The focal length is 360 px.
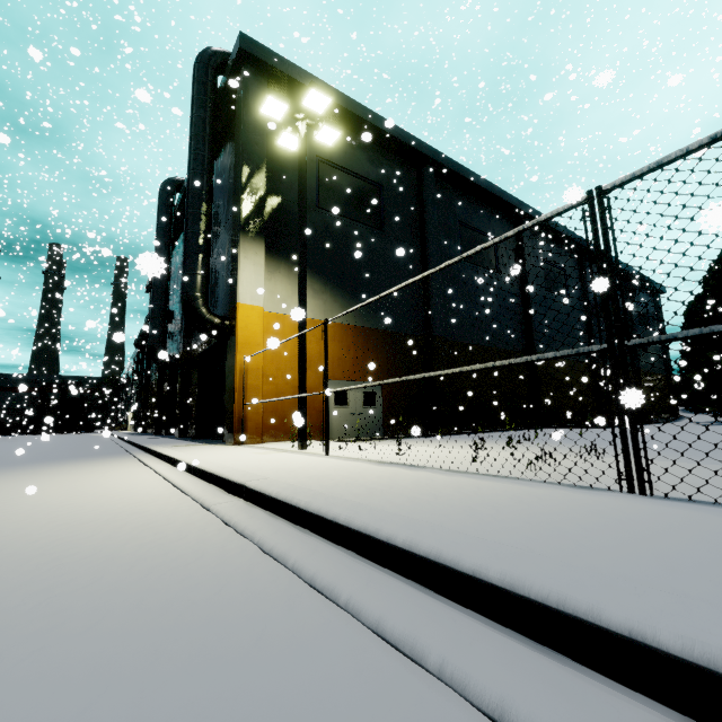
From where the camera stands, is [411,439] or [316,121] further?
[316,121]

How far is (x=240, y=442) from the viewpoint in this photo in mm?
12211

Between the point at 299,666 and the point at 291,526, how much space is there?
1.75 m

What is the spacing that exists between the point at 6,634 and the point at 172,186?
26.9 m

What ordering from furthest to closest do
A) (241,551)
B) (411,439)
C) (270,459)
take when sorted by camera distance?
(411,439), (270,459), (241,551)

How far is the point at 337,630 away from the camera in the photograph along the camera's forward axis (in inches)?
68.4

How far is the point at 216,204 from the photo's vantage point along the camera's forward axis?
1880 cm

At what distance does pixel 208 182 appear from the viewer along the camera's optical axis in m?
14.2

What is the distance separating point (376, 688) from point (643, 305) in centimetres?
5205

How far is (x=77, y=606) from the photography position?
6.73ft

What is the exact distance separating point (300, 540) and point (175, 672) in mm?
1376

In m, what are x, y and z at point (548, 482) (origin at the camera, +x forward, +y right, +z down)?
(3.90, 2.03, 1.31)

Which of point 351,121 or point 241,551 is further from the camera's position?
point 351,121

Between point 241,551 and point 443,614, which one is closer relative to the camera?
point 443,614

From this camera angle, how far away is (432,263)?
19.5m

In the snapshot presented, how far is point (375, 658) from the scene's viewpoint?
1.52 metres

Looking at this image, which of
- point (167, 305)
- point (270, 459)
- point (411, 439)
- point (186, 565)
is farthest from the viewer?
point (167, 305)

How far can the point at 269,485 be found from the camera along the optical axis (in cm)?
402

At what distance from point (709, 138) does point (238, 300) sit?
12.3 meters

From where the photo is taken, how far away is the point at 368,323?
666 inches

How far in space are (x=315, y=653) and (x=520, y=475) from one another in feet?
11.7

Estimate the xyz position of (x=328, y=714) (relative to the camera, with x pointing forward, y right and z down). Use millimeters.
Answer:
(1232, -110, 1207)

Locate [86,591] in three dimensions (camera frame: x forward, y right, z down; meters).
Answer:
(2.22, -1.69, 1.42)
